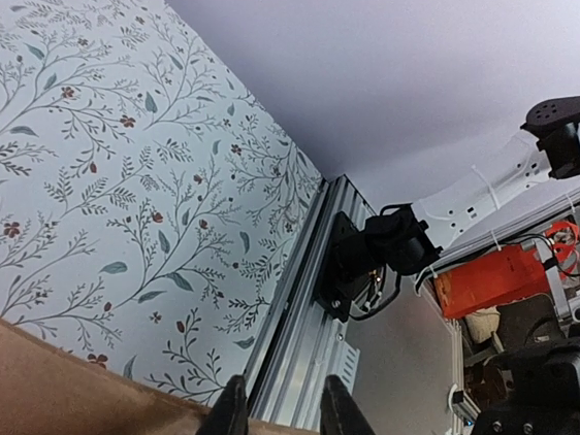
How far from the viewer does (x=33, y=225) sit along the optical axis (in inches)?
9.02

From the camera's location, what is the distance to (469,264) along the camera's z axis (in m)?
0.774

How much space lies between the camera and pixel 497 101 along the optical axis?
539 mm

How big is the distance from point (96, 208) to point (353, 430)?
28.9 centimetres

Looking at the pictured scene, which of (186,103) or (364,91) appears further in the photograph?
(364,91)

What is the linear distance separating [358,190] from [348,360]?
377 mm

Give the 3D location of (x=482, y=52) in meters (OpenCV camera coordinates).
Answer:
(0.328, -0.279, 0.492)

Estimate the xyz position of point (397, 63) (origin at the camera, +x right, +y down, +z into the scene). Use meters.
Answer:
(0.185, -0.262, 0.543)

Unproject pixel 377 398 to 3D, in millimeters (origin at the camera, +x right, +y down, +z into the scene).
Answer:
(128, 265, 460)

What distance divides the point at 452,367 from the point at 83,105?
86.3 centimetres

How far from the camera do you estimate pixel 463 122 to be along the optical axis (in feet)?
1.906

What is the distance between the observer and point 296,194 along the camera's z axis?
53.4 centimetres

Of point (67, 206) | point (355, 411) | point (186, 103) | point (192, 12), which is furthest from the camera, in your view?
point (192, 12)

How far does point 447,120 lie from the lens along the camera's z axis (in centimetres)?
58.7

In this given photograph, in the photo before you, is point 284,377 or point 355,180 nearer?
point 284,377

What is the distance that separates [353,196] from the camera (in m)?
0.691

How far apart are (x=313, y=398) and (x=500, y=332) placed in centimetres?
207.2

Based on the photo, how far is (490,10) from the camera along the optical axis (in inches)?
17.40

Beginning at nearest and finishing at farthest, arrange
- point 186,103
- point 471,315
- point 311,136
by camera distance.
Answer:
point 186,103 → point 311,136 → point 471,315

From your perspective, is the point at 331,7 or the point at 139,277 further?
the point at 331,7

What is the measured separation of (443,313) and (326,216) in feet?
1.526

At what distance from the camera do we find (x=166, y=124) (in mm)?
391

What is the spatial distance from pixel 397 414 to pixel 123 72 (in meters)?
0.623
